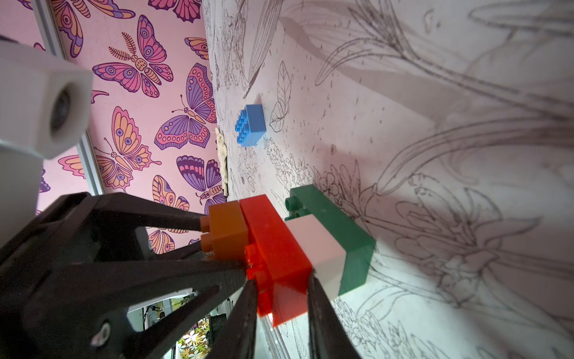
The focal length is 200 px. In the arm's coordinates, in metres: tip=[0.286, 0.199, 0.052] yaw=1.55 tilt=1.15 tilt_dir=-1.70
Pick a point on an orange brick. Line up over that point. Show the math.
Orange brick: at (229, 232)
Where the gripper would land: (283, 290)
Error right in the picture ~ -0.030 m
Error up in the picture ~ 0.016 m
Picture right, in the arm's axes = (cos(yaw), sin(yaw)) = (cos(1.55), sin(1.55)) = (0.021, 1.000)
Picture up, in the arm's axes = (-sin(yaw), cos(yaw)) = (-1.000, 0.021)
Move = error right * picture right + error up * picture up = -0.030 * (0.021, 1.000) + 0.016 * (-1.000, 0.021) = (-0.017, -0.030) m
New position = tip + move = (0.286, 0.199) + (-0.017, -0.030) = (0.269, 0.169) m
Distance to move = sqrt((-0.017)**2 + (-0.030)**2) = 0.034 m
Lined up before the move (within 0.02 m)? 0.034 >= 0.02, so no
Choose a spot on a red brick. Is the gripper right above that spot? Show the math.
Red brick: at (274, 245)
Where the gripper would land: (283, 290)
Error right in the picture ~ -0.011 m
Error up in the picture ~ 0.016 m
Picture right, in the arm's axes = (cos(yaw), sin(yaw)) = (cos(1.55), sin(1.55)) = (0.021, 1.000)
Picture up, in the arm's axes = (-sin(yaw), cos(yaw)) = (-1.000, 0.021)
Move = error right * picture right + error up * picture up = -0.011 * (0.021, 1.000) + 0.016 * (-1.000, 0.021) = (-0.016, -0.011) m
New position = tip + move = (0.286, 0.199) + (-0.016, -0.011) = (0.270, 0.188) m
Distance to move = sqrt((-0.016)**2 + (-0.011)**2) = 0.019 m
Lined up (within 0.02 m)? 0.019 < 0.02, so yes
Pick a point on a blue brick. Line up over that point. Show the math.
Blue brick: at (251, 123)
Where the gripper would land: (283, 290)
Error right in the picture ~ -0.164 m
Error up in the picture ~ 0.052 m
Picture right, in the arm's axes = (cos(yaw), sin(yaw)) = (cos(1.55), sin(1.55)) = (0.021, 1.000)
Picture up, in the arm's axes = (-sin(yaw), cos(yaw)) = (-1.000, 0.021)
Move = error right * picture right + error up * picture up = -0.164 * (0.021, 1.000) + 0.052 * (-1.000, 0.021) = (-0.055, -0.163) m
New position = tip + move = (0.286, 0.199) + (-0.055, -0.163) = (0.231, 0.036) m
Distance to move = sqrt((-0.055)**2 + (-0.163)**2) = 0.172 m
Lined up before the move (within 0.02 m)? 0.172 >= 0.02, so no
